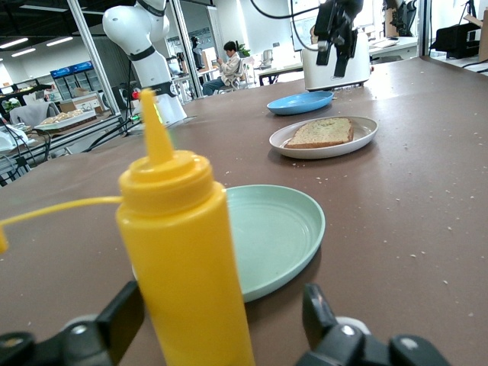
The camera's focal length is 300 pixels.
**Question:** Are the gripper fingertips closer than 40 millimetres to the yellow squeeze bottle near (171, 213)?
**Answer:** no

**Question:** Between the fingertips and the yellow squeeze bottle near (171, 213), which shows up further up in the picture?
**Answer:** the yellow squeeze bottle near (171, 213)

